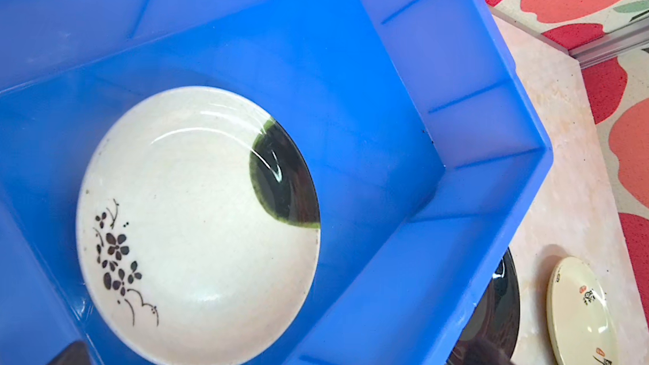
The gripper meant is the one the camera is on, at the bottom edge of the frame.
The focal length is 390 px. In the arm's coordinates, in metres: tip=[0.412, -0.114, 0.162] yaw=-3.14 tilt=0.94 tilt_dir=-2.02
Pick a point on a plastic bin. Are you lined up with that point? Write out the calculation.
Plastic bin: at (312, 4)
Going straight down, the gripper lands at: (145, 323)
Error right in the image ≈ 0.122 m
Error up in the image ≈ 0.240 m
Image right, in the arm's axes = (cos(yaw), sin(yaw)) = (cos(-3.14), sin(-3.14)) = (-1.000, -0.002)
Image up, in the arm's axes = (-sin(yaw), cos(yaw)) = (0.002, -1.000)
Move = error right × image right + error up × image up = 0.122 × (-1.000, -0.002) + 0.240 × (0.002, -1.000) = (-0.122, -0.240) m
New position = tip + move = (0.412, -0.114) + (-0.122, -0.240) = (0.290, -0.354) m
Distance to move = √((-0.122)² + (-0.240)²) = 0.269 m
Lined up (within 0.02 m)? 0.269 ≥ 0.02, so no
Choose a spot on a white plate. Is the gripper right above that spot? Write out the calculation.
White plate: at (197, 208)
Going straight down, the gripper lands at: (145, 323)
Error right in the image ≈ 0.027 m
Error up in the image ≈ 0.060 m
Image right, in the arm's axes = (cos(yaw), sin(yaw)) = (cos(-3.14), sin(-3.14)) = (-1.000, -0.002)
Image up, in the arm's axes = (-sin(yaw), cos(yaw)) = (0.002, -1.000)
Move = error right × image right + error up × image up = 0.027 × (-1.000, -0.002) + 0.060 × (0.002, -1.000) = (-0.027, -0.060) m
New position = tip + move = (0.412, -0.114) + (-0.027, -0.060) = (0.385, -0.174) m
Distance to move = √((-0.027)² + (-0.060)²) = 0.066 m
Lined up (within 0.02 m)? 0.066 ≥ 0.02, so no
